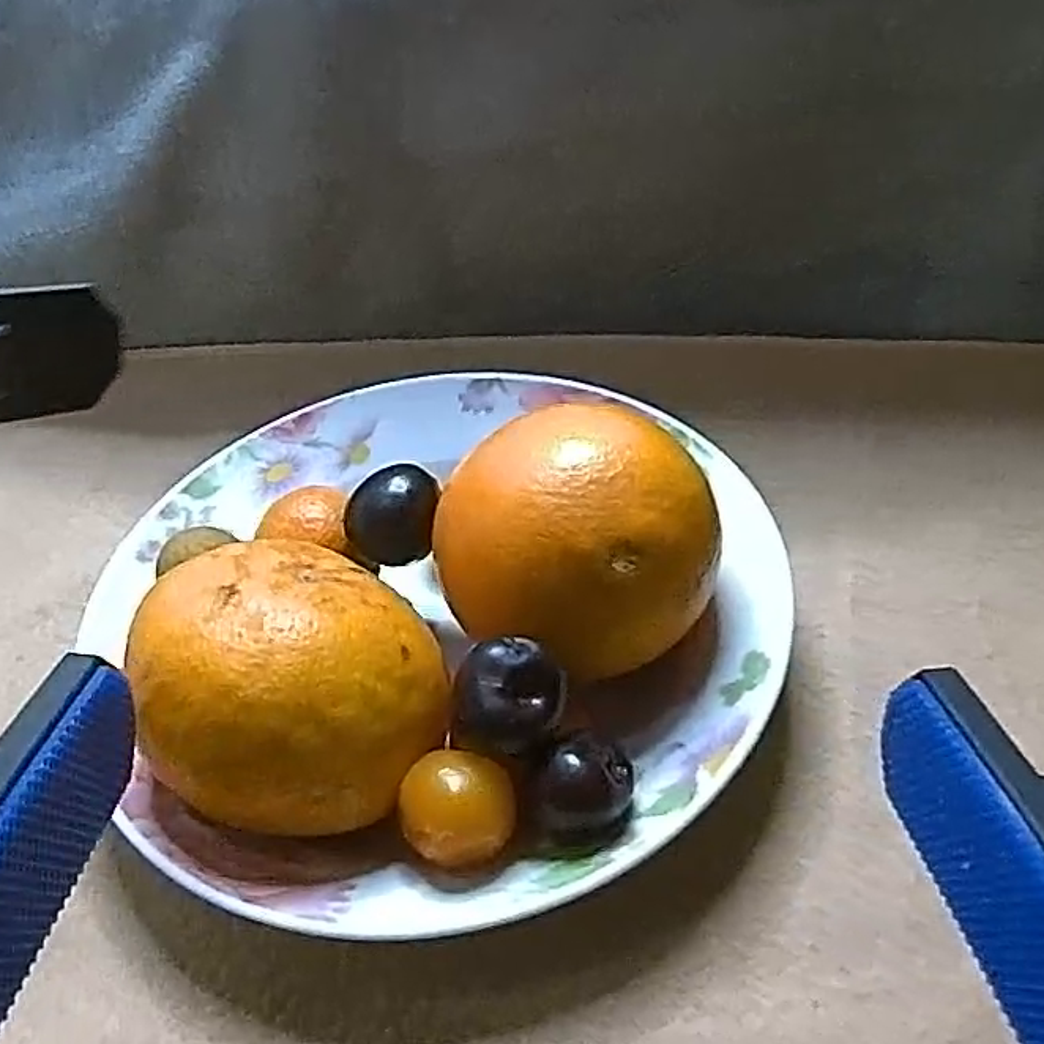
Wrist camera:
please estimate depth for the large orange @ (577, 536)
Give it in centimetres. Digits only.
19.3
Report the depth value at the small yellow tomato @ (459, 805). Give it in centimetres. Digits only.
17.5
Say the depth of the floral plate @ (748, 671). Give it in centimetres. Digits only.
20.4
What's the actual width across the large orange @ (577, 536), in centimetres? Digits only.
6.3
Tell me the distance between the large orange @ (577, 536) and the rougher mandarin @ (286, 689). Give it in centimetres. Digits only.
6.5
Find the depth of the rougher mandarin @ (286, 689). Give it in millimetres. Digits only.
175
